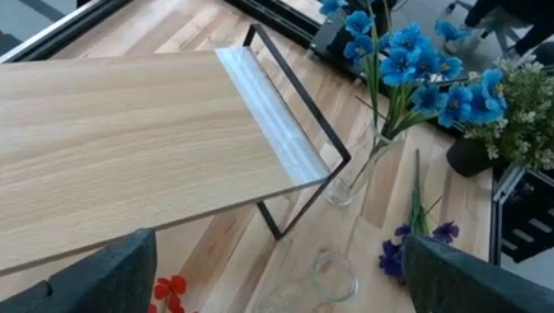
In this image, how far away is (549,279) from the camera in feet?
6.177

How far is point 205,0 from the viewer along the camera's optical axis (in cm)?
78.3

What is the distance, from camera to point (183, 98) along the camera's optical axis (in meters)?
0.417

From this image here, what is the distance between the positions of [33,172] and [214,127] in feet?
0.549

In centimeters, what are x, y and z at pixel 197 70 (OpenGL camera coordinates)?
(-8.7, 9.3, -44.9)

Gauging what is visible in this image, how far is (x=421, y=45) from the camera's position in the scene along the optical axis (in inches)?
15.01

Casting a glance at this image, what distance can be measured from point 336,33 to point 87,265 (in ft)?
2.504

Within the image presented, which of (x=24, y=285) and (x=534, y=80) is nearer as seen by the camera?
(x=24, y=285)

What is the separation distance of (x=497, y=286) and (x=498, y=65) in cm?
68.7

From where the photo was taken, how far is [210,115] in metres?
0.416

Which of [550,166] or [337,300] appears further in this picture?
[550,166]

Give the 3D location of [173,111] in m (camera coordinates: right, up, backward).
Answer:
(-0.102, 0.044, -0.401)

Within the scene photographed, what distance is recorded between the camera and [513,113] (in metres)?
0.632

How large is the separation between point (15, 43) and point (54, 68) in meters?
1.489

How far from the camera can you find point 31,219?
288 mm

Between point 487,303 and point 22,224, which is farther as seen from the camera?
point 22,224

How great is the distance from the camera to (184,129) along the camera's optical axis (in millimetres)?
394

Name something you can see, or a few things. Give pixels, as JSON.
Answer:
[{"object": "glass vase", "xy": [355, 178]}]
